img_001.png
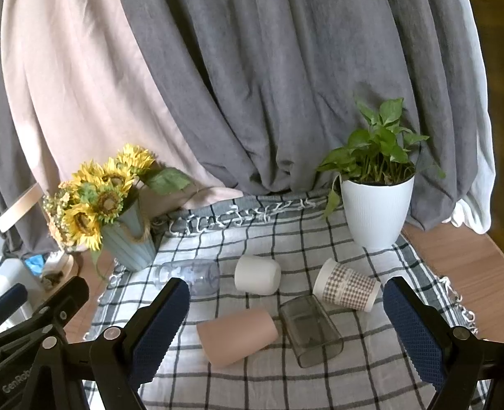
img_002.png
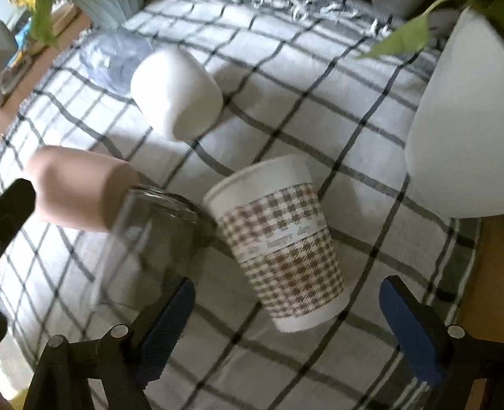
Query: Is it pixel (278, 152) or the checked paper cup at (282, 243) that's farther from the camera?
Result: pixel (278, 152)
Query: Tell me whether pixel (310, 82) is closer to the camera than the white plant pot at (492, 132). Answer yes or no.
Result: no
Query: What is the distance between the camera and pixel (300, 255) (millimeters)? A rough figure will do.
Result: 128
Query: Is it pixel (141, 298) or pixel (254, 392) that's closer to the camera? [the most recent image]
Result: pixel (254, 392)
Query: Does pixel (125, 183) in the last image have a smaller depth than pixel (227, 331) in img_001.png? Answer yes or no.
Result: yes
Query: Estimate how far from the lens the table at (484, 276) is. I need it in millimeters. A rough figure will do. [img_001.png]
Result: 301
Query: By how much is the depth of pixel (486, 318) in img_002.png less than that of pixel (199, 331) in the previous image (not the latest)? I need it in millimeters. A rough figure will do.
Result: 166
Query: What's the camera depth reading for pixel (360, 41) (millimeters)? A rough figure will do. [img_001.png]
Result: 348
